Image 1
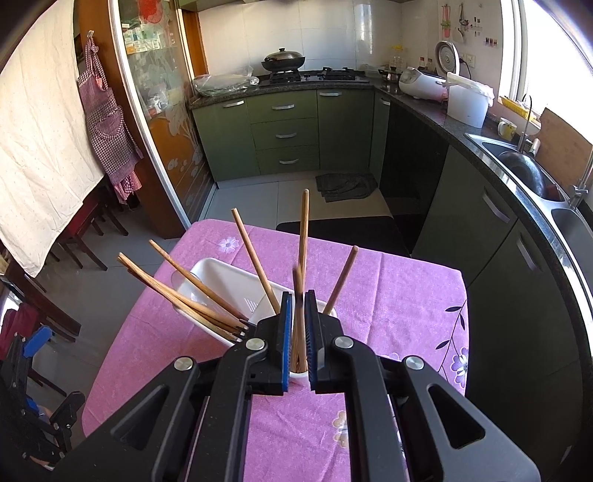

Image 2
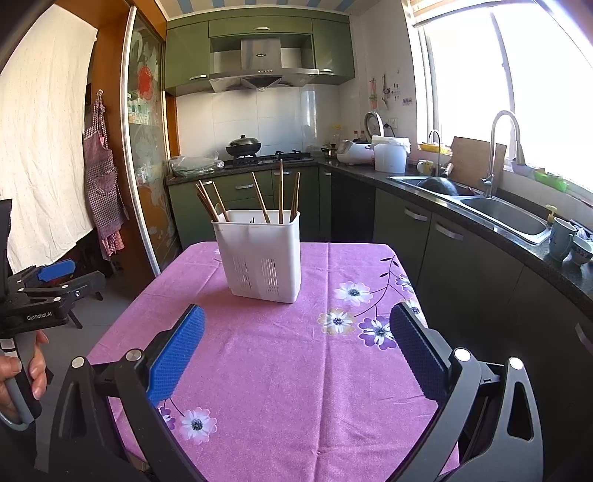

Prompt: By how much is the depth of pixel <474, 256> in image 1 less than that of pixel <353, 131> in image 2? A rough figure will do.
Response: 55 inches

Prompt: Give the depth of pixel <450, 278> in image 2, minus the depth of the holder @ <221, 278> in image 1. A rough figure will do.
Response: 17 inches

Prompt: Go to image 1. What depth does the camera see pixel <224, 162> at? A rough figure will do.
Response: 65 inches

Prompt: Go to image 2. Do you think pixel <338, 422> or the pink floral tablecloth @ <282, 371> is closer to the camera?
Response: Pixel <338, 422>

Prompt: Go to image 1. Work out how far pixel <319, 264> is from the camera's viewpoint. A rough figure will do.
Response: 15 inches

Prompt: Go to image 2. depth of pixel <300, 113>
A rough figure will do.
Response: 83 inches

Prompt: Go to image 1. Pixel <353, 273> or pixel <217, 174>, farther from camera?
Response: Pixel <217, 174>

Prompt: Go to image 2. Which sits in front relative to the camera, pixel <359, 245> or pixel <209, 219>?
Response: Pixel <359, 245>

